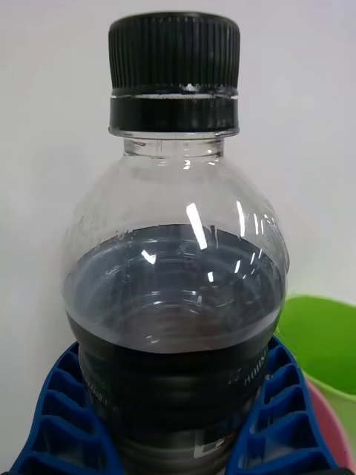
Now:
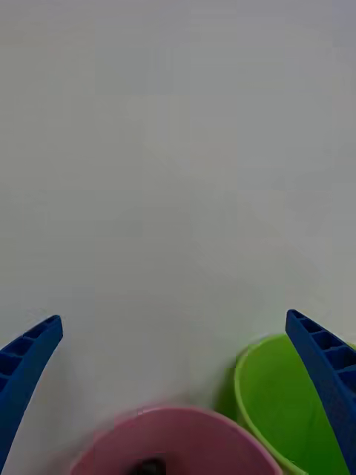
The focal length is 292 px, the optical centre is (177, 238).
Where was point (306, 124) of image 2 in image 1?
[340, 116]
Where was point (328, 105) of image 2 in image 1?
out of view
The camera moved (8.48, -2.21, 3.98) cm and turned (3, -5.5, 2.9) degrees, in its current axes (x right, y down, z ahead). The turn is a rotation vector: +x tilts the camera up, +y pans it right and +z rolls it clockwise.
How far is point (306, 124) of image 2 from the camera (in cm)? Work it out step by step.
Same point in image 1: (340, 116)
Lens distortion: small
Corrected for the turn = (340, 116) rotated by (-3, 5.5, -2.9) degrees = (368, 118)
Disparity in x = 368 - 306 = 62 px
Pixels from centre = 368 - 177 = 191 px
Depth = (focal length * move right - pixels from centre * move ahead) / disparity = (292 * 8.48 - 191 * 3.98) / 62 = (2476.16 - 760.18) / 62 = 1715.98 / 62 = 27.7 cm
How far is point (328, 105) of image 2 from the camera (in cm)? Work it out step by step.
Same point in image 1: out of view, so can't triangulate
Depth ~ 28.0 cm
